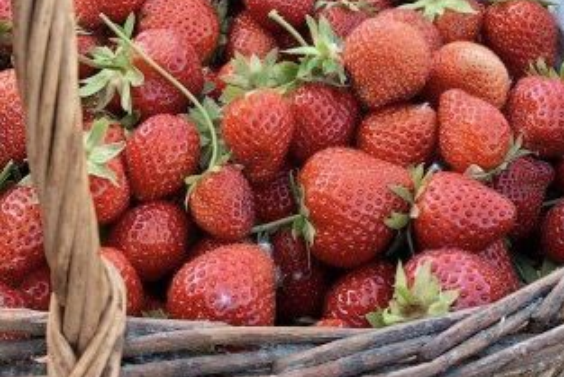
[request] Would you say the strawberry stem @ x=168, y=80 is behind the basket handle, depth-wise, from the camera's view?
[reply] Yes.
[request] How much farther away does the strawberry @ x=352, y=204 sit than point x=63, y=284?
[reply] 11.4 centimetres.
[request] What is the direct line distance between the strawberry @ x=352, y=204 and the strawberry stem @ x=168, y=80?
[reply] 8.0 centimetres.
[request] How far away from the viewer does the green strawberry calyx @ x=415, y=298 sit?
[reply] 52.2 centimetres.
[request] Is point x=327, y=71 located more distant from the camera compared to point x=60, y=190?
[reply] Yes.
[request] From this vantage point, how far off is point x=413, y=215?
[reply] 56.2 centimetres.
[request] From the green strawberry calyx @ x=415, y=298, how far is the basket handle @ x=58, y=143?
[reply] 13.5 centimetres.
